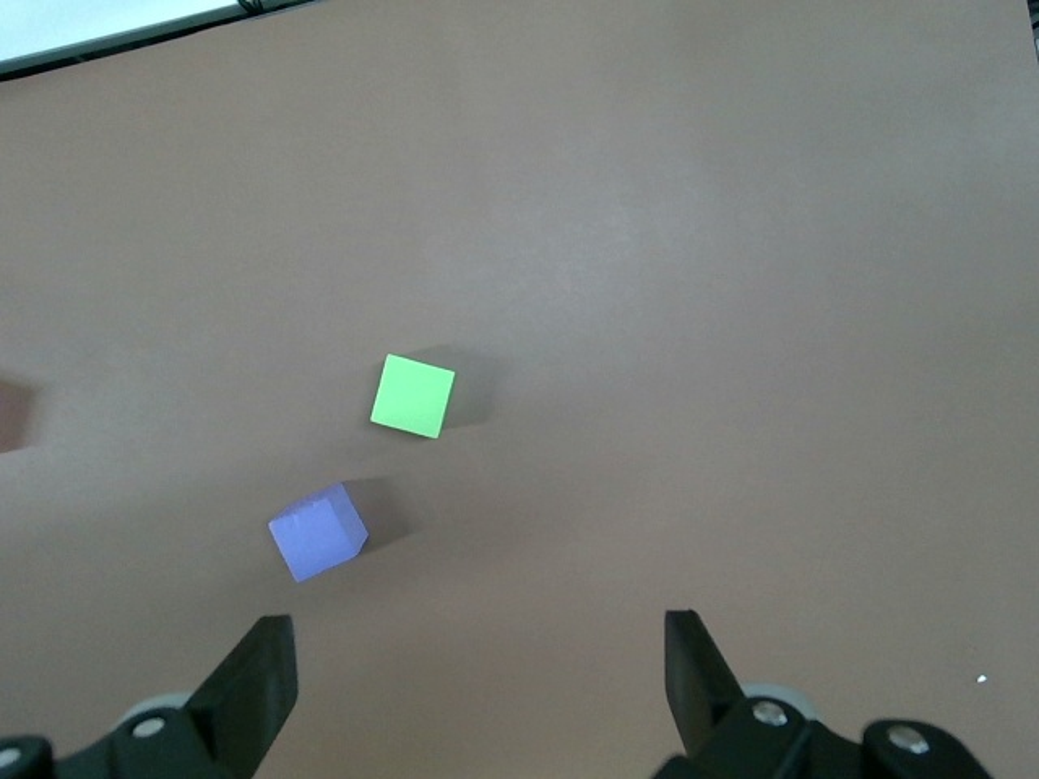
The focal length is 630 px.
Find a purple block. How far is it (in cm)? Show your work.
Pixel: (319, 534)
Edge pixels: (282, 551), (357, 513)
Size in the image = √((357 − 282)² + (551 − 513)²) = 84 px
True size ≈ 7.2 cm
Depth = focal length × true size ÷ size in the image = 630 × 7.2 ÷ 84 = 54.0 cm
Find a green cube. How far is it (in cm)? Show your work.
Pixel: (413, 393)
Edge pixels: (378, 387), (447, 405)
Size in the image = √((447 − 378)² + (405 − 387)²) = 71 px
True size ≈ 6.2 cm
Depth = focal length × true size ÷ size in the image = 630 × 6.2 ÷ 71 = 55.0 cm
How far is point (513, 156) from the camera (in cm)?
59.2
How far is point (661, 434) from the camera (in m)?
0.619
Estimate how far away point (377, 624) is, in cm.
62.0
